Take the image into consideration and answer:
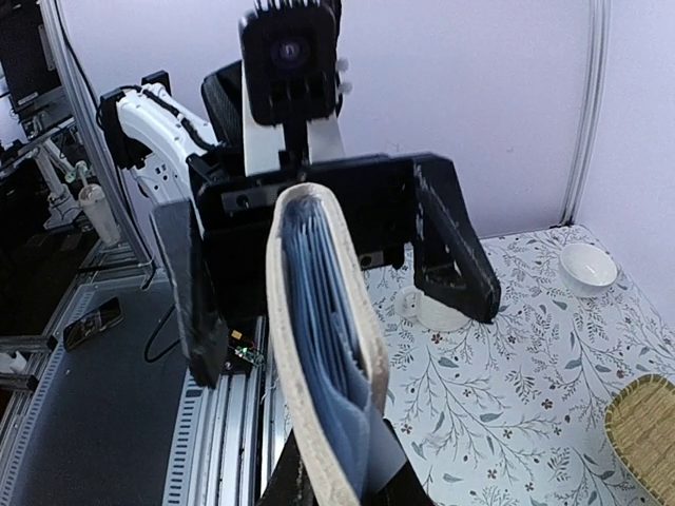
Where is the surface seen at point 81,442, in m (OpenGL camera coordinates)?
(-0.434, -0.322, -0.438)

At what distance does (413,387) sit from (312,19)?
1.596 feet

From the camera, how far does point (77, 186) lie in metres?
1.010

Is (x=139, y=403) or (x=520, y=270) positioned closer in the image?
(x=139, y=403)

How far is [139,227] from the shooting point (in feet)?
2.364

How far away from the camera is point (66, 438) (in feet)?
1.447

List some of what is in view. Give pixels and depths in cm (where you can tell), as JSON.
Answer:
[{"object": "small white bowl", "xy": [587, 267], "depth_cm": 57.8}, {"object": "card holder", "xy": [317, 337]}, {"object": "woven mat", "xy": [643, 432]}]

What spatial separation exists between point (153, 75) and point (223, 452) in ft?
1.693

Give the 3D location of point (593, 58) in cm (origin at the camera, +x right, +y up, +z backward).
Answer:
(52.0, 39.4, -53.2)

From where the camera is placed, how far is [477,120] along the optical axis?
2.093 feet

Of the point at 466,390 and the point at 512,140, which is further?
the point at 512,140

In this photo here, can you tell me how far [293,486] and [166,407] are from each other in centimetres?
55.0

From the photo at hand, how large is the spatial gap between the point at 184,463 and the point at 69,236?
1080 mm

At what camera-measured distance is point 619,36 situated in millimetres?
459

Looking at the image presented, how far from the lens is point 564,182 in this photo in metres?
0.733

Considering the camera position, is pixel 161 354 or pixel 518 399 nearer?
pixel 518 399

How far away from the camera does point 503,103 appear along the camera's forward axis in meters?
0.617

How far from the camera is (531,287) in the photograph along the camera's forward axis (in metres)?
0.607
